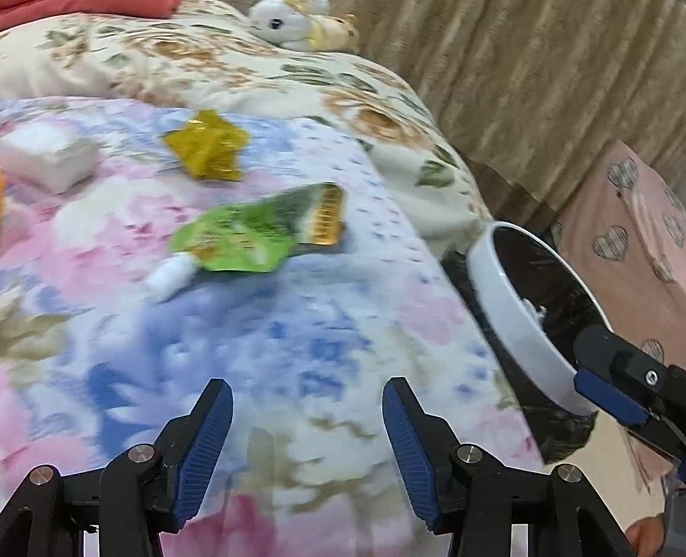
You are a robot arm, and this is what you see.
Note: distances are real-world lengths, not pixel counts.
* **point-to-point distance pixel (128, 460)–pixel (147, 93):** 47.1 cm
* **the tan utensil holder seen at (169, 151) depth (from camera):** tan utensil holder not found
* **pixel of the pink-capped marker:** not found
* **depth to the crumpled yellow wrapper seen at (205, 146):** 22.6 cm
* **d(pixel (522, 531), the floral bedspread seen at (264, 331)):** 18.7 cm
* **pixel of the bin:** (513, 320)
